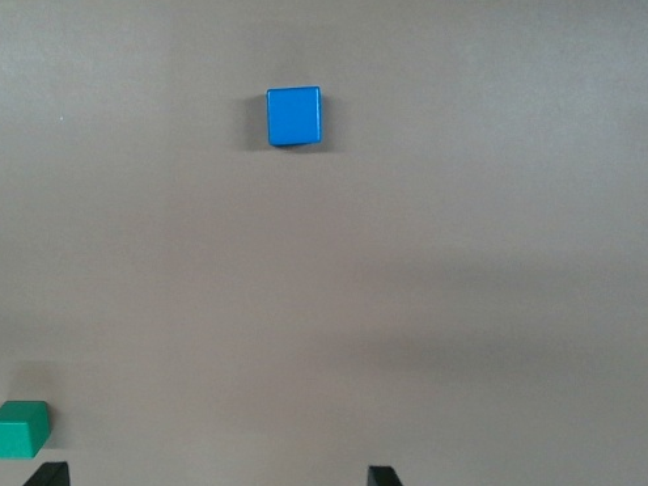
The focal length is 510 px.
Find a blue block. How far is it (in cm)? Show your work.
Position in the image: (293, 108)
Endpoints: (293, 89), (296, 145)
Size in pixels = sqrt((296 - 293)**2 + (145 - 89)**2) = 56 px
Actual size ~ 5.0 cm
Distance from the camera = focal length * actual size / size in pixels = 510 * 5.0 / 56 = 45.5 cm
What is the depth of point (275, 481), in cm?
64.2
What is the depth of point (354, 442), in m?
0.62
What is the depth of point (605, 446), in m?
0.62
